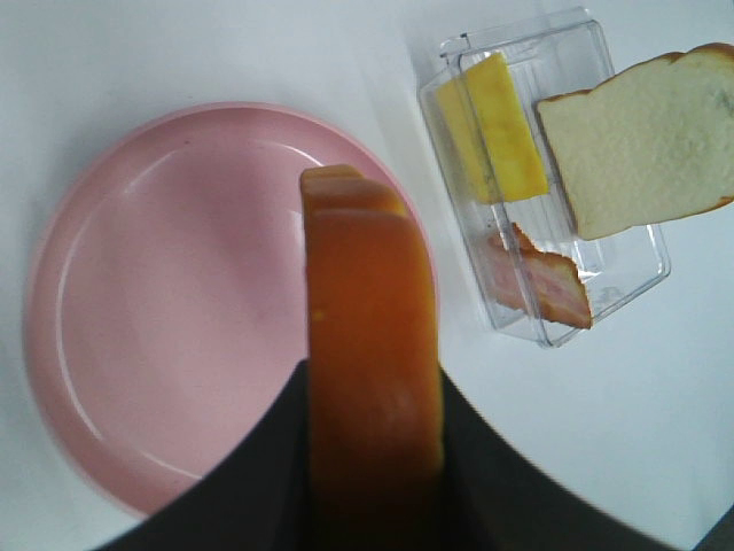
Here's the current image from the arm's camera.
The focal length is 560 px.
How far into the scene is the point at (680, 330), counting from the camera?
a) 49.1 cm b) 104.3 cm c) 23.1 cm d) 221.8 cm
a
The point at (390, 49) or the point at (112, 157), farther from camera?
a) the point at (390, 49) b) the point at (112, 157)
a
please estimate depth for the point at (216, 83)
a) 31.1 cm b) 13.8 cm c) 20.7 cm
a
